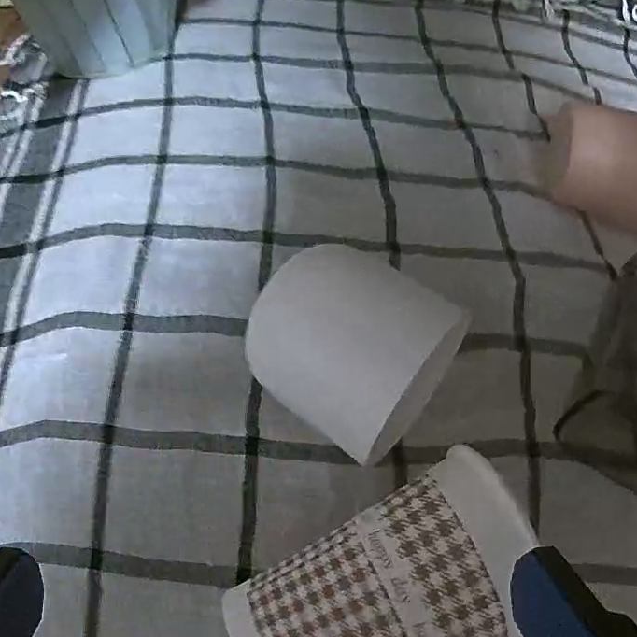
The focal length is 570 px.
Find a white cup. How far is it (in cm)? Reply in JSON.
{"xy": [353, 347], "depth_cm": 18.3}
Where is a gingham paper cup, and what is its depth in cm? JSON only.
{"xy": [400, 596], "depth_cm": 15.2}
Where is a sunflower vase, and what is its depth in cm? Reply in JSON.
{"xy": [93, 2], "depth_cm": 27.6}
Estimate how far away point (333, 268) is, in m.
0.196
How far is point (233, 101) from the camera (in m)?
0.319
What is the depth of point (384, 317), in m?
0.183
